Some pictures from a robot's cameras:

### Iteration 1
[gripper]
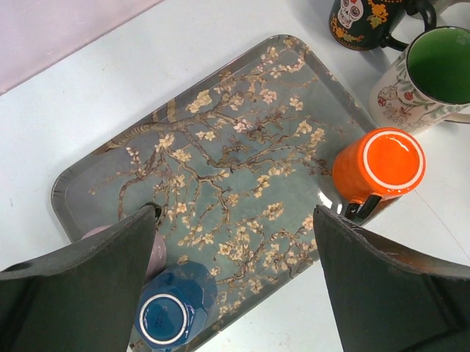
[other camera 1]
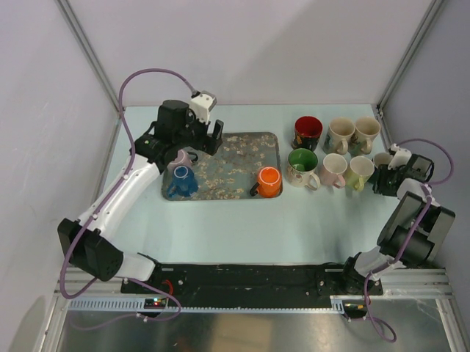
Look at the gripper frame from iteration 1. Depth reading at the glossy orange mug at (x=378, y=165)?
Approx. 33.1cm.

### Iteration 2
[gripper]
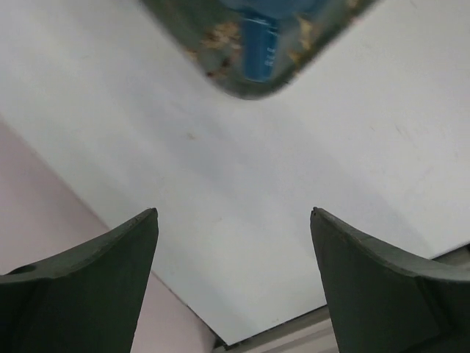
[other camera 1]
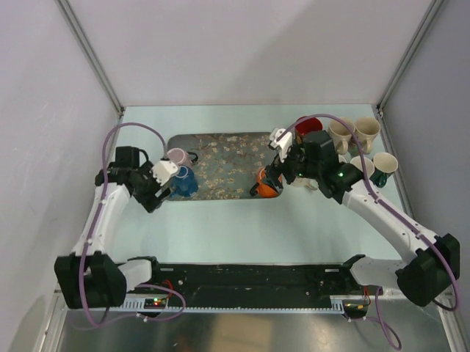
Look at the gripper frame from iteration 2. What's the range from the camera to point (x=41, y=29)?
Approx. 27.6cm.
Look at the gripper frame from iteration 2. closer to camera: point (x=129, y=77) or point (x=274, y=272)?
Point (x=129, y=77).
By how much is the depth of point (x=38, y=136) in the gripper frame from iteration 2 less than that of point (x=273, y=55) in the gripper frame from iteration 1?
12.6cm.
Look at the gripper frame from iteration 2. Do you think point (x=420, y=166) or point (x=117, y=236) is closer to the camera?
Point (x=117, y=236).
